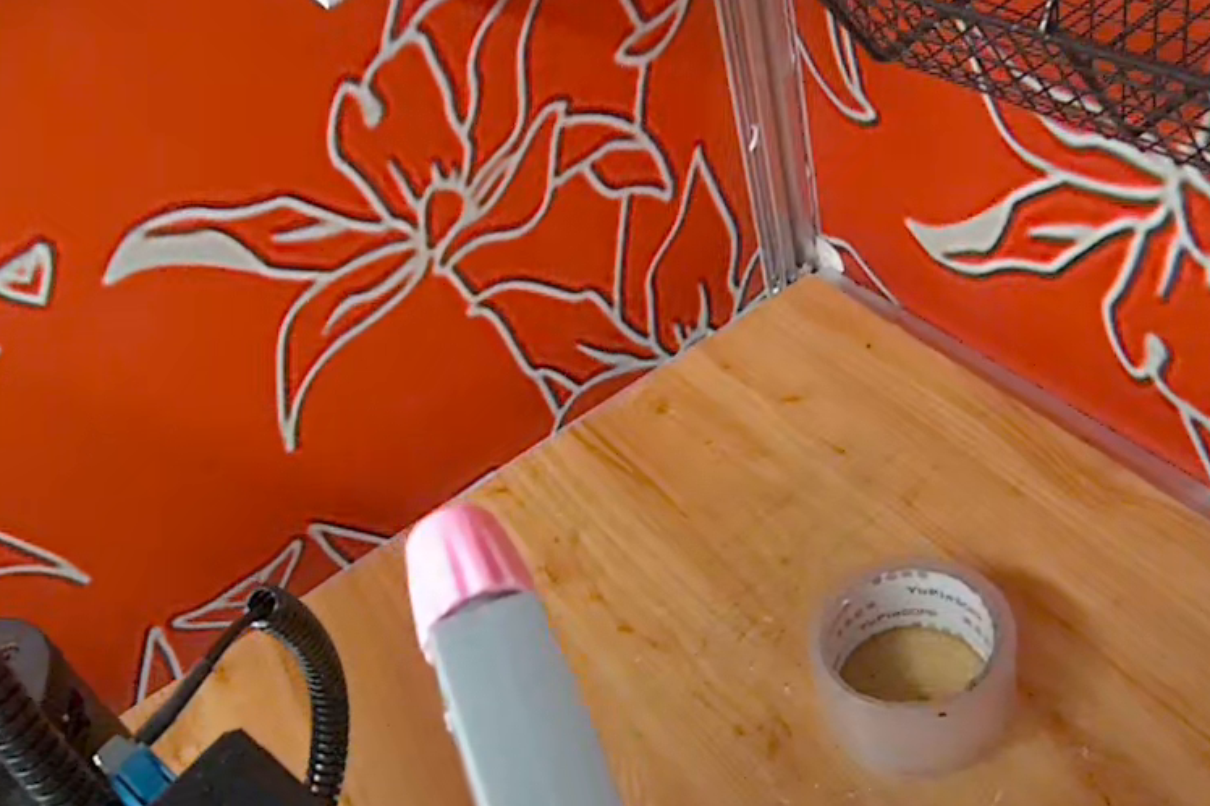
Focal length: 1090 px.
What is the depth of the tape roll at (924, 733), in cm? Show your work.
Actual span ≈ 10.1 cm
Edges: (913, 564), (913, 774)
Span in the image = 774 − 564 = 210 px
Depth = focal length × actual span ÷ span in the image = 1090 × 10.1 ÷ 210 = 52.4 cm
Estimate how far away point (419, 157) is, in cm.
69.4
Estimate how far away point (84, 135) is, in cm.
60.9
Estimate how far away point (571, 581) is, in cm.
68.4
